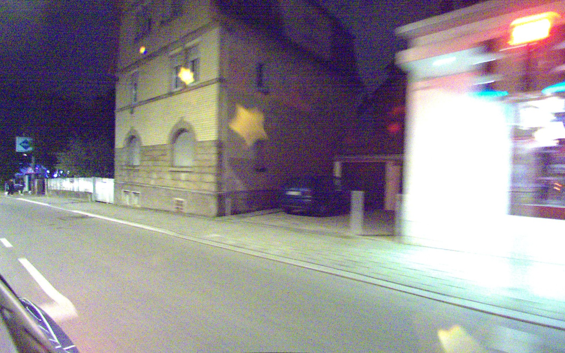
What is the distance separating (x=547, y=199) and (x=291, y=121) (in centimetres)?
941

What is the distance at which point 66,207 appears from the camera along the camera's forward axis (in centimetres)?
1448

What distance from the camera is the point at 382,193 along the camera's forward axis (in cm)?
1251

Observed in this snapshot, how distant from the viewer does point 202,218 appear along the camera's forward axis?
9.51 m

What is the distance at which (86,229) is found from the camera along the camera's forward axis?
26.5 feet

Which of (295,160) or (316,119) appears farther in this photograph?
(316,119)

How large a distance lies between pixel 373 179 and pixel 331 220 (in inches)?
204

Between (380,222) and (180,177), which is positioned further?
(180,177)

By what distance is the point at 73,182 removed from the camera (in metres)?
21.2

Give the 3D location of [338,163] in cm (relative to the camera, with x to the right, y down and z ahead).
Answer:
(296, -55, 1431)

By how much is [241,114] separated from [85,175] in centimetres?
1617

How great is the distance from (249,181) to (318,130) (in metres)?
5.19

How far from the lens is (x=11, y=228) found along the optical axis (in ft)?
28.0

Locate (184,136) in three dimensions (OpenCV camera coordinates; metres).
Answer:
(-3.77, -1.52, 11.79)

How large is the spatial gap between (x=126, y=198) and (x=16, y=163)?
41.3 metres

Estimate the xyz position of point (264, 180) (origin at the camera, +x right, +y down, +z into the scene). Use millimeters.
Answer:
(-546, 179, 11816)

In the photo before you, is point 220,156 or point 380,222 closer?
point 380,222

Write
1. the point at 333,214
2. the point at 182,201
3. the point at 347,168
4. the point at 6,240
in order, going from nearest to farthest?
the point at 6,240 → the point at 333,214 → the point at 182,201 → the point at 347,168

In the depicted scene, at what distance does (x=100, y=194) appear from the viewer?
58.3ft

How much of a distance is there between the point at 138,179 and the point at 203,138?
18.1 ft

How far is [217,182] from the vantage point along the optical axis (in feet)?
33.3

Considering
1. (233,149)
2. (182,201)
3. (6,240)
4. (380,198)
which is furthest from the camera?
(380,198)

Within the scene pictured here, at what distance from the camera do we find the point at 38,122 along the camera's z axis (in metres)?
32.3
